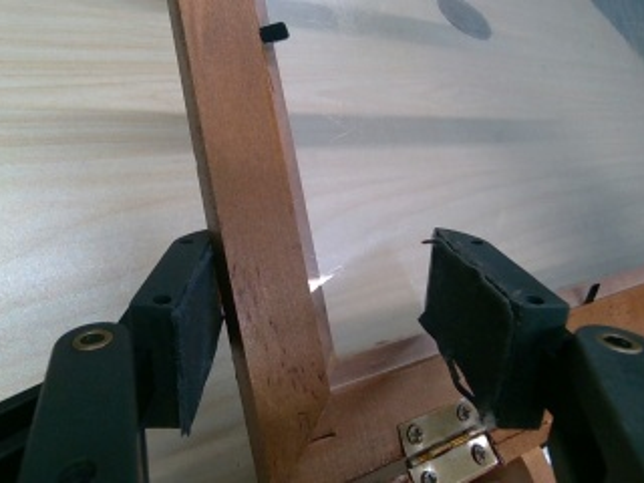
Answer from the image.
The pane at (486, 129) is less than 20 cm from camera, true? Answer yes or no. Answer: no
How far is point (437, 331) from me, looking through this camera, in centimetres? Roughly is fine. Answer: 10 cm
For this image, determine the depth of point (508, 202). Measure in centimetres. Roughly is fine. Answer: 25 cm
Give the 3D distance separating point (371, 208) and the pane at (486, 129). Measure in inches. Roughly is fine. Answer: 5 in
